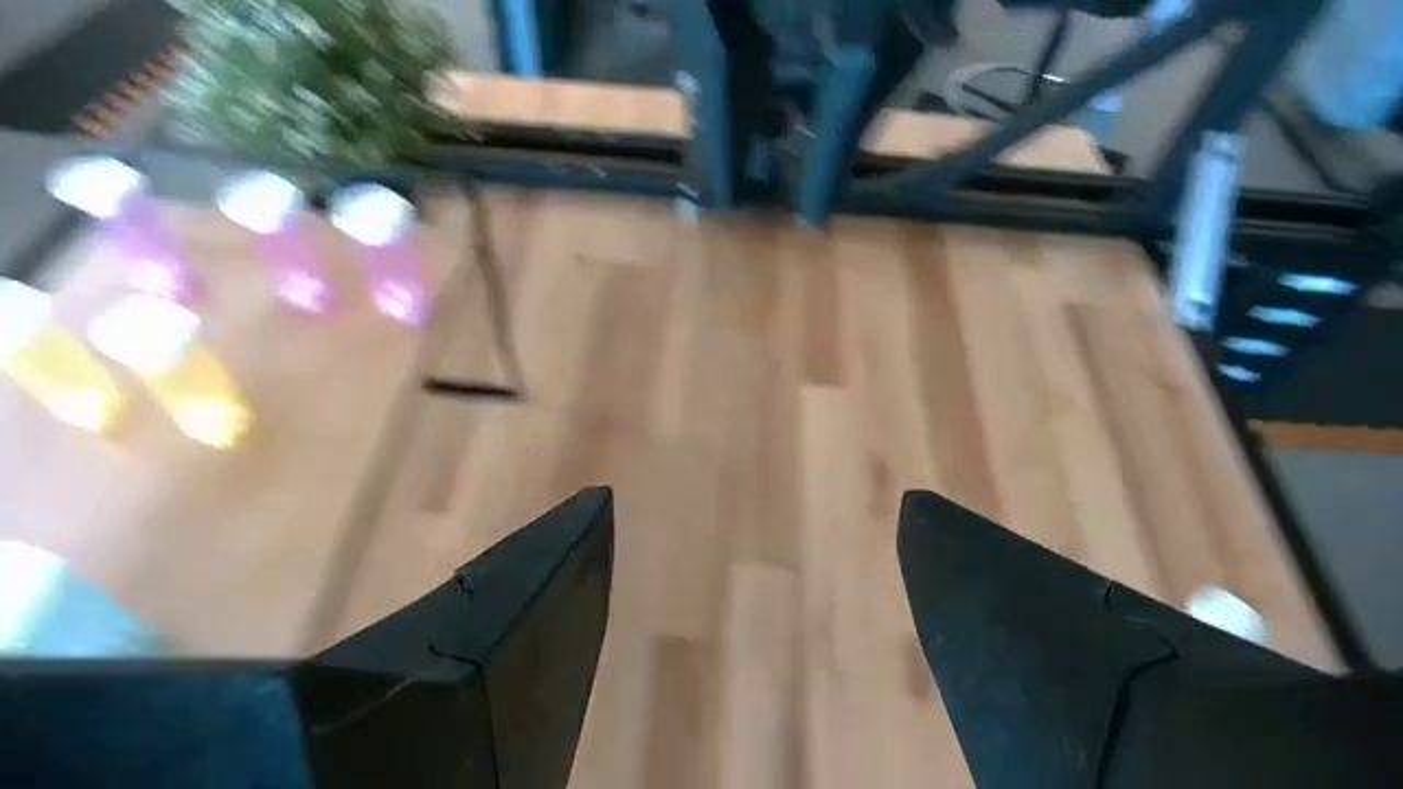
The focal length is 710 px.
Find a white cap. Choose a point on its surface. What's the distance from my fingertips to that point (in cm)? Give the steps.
Where the fingertips would meet: at (771, 524), depth ≈ 11.0 cm
White cap: at (90, 183), depth ≈ 29.8 cm
Forward = object depth - fingertip depth = 29.8 - 11.0 = 18.8 cm
Right of the fingertips ≈ -27.1 cm
Down from the fingertips ≈ -11.1 cm
Distance = sqrt(forward^2 + right^2 + down^2) = sqrt(18.8^2 + (-27.1)^2 + (-11.1)^2) = 34.8 cm
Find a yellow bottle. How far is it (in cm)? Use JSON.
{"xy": [51, 364], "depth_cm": 27.0}
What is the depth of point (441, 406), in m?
0.489
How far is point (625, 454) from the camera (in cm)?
47.3
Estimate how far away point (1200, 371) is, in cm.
54.6
